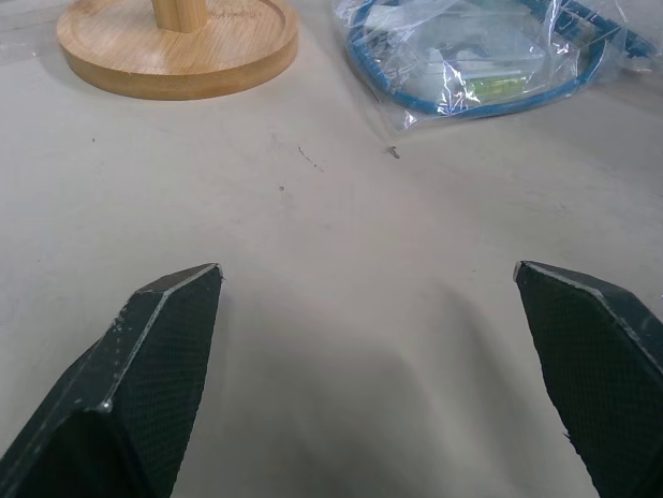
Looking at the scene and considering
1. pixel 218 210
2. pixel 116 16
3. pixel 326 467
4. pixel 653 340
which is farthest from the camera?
pixel 116 16

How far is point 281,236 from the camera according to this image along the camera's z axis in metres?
0.137

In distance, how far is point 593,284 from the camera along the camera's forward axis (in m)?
0.076

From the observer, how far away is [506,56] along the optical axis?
0.720 feet

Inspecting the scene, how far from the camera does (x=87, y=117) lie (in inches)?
7.15

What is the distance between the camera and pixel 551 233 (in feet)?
0.470

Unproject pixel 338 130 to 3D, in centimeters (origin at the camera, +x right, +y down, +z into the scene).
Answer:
(0.3, -5.1, 18.2)

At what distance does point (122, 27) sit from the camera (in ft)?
0.728

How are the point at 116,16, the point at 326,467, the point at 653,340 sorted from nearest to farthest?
the point at 653,340 < the point at 326,467 < the point at 116,16

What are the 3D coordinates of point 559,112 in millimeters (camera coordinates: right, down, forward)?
(108, -65, 199)

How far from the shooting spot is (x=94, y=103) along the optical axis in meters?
0.191

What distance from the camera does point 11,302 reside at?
0.381 feet

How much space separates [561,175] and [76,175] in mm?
185

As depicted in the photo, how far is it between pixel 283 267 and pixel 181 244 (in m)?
0.034

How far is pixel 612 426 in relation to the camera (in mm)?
67

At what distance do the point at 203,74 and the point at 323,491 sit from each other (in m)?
0.180

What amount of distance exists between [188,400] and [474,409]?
0.066 m

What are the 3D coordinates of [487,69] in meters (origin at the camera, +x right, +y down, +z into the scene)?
(0.079, -0.091, 0.214)

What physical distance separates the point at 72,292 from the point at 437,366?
0.103 m

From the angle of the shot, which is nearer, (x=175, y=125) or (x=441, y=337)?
(x=441, y=337)

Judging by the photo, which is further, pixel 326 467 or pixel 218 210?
pixel 218 210

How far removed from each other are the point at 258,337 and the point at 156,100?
14.1 centimetres
